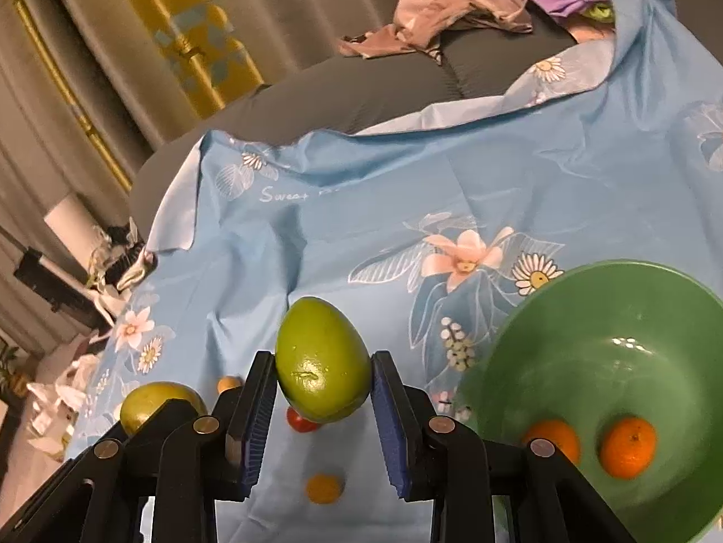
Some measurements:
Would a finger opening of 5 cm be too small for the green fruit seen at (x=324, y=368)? No
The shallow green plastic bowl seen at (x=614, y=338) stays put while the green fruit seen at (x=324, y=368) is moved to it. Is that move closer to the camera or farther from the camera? farther
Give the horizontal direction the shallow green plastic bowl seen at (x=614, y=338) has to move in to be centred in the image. left
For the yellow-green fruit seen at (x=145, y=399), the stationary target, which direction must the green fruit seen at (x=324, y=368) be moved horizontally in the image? left
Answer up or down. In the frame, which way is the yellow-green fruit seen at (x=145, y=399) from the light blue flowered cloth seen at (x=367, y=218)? down
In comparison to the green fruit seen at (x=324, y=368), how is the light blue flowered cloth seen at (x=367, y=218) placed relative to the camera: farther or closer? farther
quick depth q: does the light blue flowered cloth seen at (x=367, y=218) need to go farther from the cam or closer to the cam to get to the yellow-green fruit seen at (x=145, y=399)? closer
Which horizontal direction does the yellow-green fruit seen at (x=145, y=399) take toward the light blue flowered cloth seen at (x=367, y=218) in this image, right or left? right
